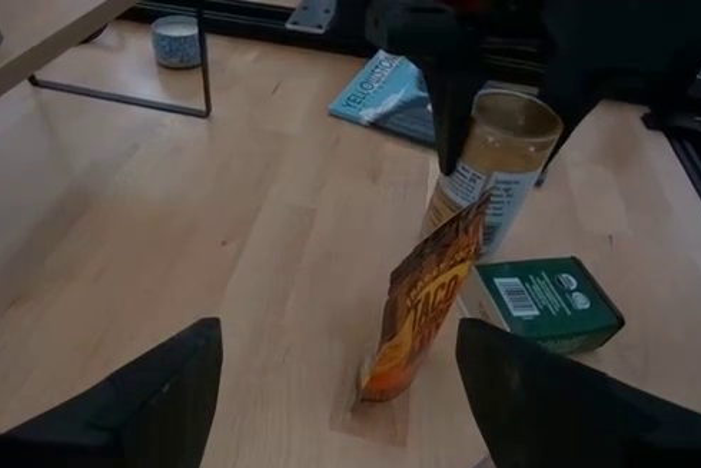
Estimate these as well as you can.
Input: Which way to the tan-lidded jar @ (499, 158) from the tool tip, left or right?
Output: Right for the tan-lidded jar @ (499, 158).
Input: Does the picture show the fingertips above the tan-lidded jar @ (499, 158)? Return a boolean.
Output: False.
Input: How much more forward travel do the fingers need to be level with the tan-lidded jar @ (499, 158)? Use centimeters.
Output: The tan-lidded jar @ (499, 158) is 18.1 cm ahead.
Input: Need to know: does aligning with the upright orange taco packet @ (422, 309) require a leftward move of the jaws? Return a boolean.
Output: false
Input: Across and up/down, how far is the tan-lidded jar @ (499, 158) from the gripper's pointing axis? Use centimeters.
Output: The in-plane displacement from the gripper axis to the tan-lidded jar @ (499, 158) amounts to 10.8 cm right and 2.0 cm up.
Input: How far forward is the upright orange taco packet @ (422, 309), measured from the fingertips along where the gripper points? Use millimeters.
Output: It's 97 mm.
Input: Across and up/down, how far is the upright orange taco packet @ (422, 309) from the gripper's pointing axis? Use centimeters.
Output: It's 4.6 cm right and 3.8 cm down in the gripper's frame.
